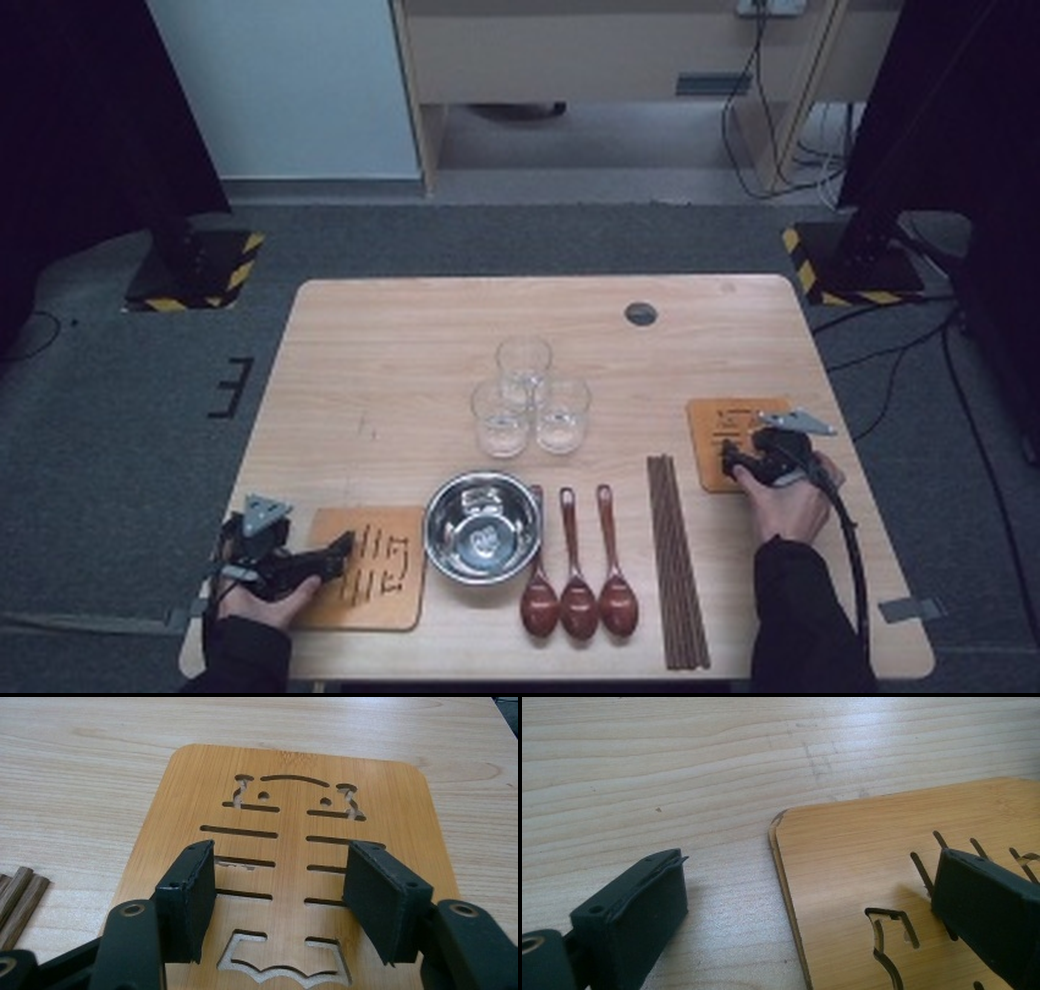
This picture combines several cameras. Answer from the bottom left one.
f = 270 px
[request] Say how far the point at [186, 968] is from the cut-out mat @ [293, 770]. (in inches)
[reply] Around 4.4 inches
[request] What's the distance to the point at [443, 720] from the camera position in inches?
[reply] Around 7.0 inches
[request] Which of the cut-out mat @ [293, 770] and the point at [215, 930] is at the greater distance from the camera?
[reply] The cut-out mat @ [293, 770]
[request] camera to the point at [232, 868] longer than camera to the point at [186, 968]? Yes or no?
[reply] Yes
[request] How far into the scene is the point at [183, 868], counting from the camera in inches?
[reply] Around 2.9 inches
